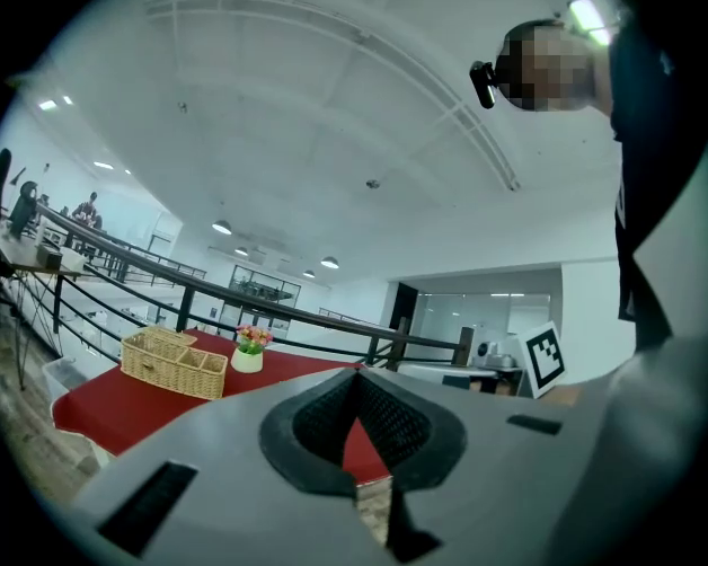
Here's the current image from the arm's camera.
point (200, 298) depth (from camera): 6.2 m
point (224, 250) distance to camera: 6.1 m
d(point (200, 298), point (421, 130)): 9.6 m
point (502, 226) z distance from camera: 2.1 m
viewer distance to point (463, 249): 2.7 m
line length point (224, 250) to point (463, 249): 8.2 m
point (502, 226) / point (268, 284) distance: 7.6 m
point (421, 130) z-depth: 1.9 m
